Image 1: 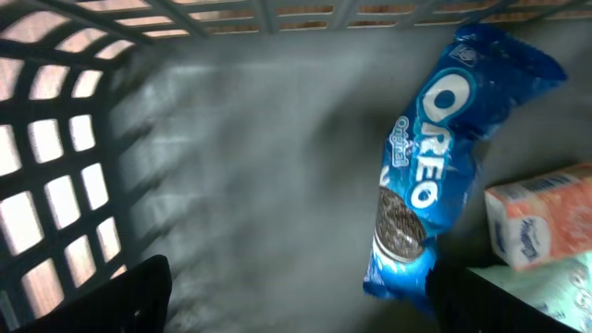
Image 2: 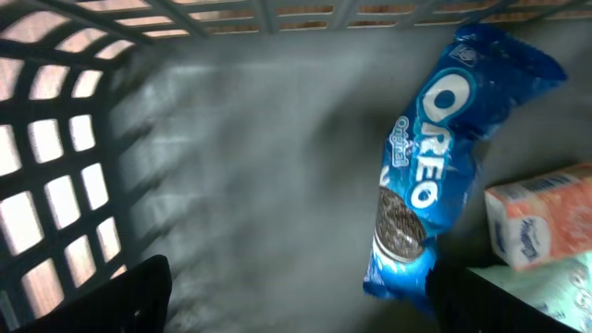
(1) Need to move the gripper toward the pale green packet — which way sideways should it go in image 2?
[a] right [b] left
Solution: a
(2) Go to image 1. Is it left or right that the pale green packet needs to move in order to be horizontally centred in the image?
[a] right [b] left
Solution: b
